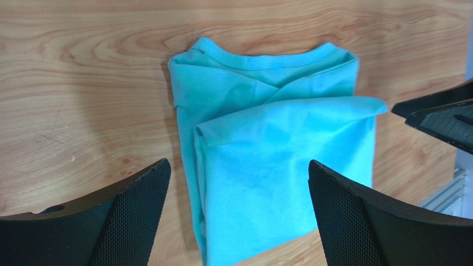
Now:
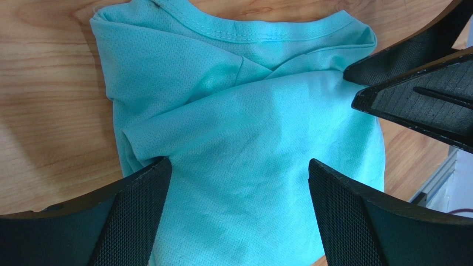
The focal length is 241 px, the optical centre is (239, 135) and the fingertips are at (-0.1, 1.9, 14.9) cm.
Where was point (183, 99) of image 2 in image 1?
[218, 106]
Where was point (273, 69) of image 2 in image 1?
[278, 86]
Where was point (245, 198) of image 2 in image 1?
[262, 177]
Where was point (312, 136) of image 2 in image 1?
[311, 137]
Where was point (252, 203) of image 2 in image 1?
[266, 180]
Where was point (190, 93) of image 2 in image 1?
[222, 102]
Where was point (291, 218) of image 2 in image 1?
[292, 194]
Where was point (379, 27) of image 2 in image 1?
[367, 57]
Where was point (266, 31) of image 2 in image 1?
[270, 61]
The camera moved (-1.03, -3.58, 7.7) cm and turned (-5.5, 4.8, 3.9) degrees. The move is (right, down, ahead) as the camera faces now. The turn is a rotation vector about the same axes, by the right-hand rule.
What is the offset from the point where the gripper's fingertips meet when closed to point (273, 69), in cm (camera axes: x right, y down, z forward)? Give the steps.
Match in image 1: (278, 86)
Lens distortion: small
Corrected for the turn = (278, 86) rotated by (5.5, -4.8, -3.9) degrees = (254, 60)
Parallax in x = 254 − 273 = -19 px
Pixels from centre = 254 − 239 = 15 px
Depth = (focal length × move right − pixels from centre × move ahead) ÷ parallax = (241 × (-1.03) − 15 × 7.7) ÷ (-19) = (-248.23 − 115.5) ÷ (-19) = -363.73 ÷ (-19) = 19.1 cm
Right of the camera = (x − centre x) × depth ÷ focal length = (273 − 239) × 19.1 ÷ 241 = 2.7 cm
Down from the camera = (y − centre y) × depth ÷ focal length = (69 − 135) × 19.1 ÷ 241 = -5.2 cm
From the fingertips = (right, down, depth) − fingertips = (2.7, -5.2, 19.1) − (-0.1, 1.9, 14.9) = (2.8, -7.1, 4.2) cm
Would the fingertips close on that exact spot? no
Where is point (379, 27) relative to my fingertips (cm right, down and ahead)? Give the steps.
Match in image 1: (367, 57)
Lens distortion: small
Corrected for the turn = (367, 57) rotated by (5.5, -4.8, -3.9) degrees = (340, 26)
Parallax in x = 340 − 379 = -39 px
Pixels from centre = 340 − 239 = 101 px
Depth = (focal length × move right − pixels from centre × move ahead) ÷ parallax = (241 × (-1.03) − 101 × 7.7) ÷ (-39) = (-248.23 − 777.7) ÷ (-39) = -1025.93 ÷ (-39) = 26.3 cm
Right of the camera ≈ 15.5 cm
Down from the camera ≈ -12.0 cm
From the fingertips = (right, down, depth) − fingertips = (15.5, -12.0, 26.3) − (-0.1, 1.9, 14.9) = (15.6, -13.9, 11.4) cm
Would the fingertips close on that exact spot? no
